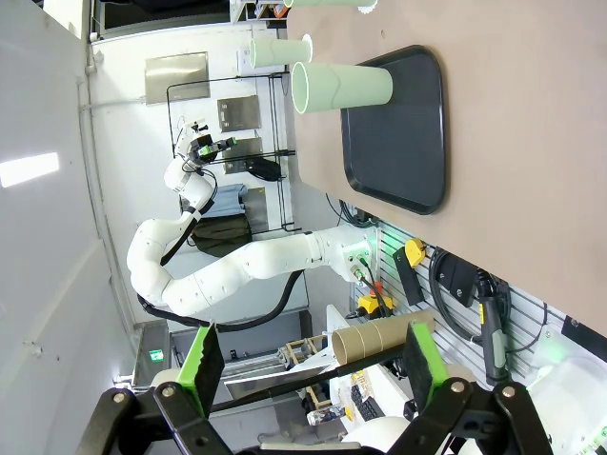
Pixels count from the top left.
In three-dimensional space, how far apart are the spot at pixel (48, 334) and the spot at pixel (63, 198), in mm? roughly 1448 millimeters
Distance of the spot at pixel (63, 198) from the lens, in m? I'd say 2.899 meters.
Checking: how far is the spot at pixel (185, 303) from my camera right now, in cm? Maybe 91.0 centimeters.
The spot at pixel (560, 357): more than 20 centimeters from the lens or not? Yep
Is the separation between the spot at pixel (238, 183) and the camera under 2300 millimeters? Nope
